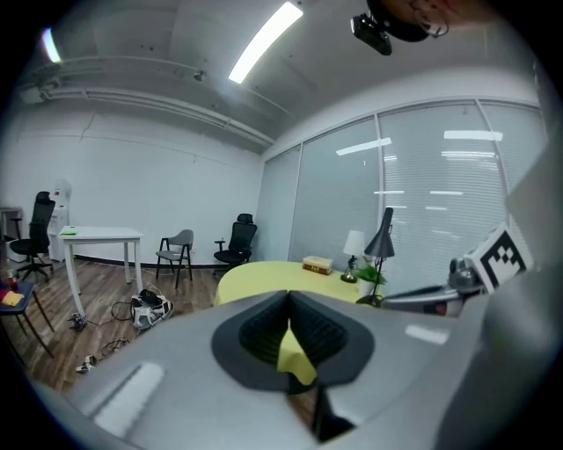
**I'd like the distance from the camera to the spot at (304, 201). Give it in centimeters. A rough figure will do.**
171 centimeters

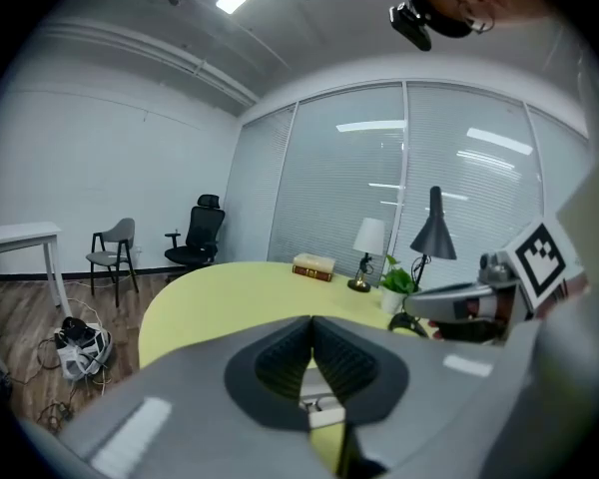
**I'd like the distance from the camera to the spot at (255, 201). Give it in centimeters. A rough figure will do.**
168 centimeters

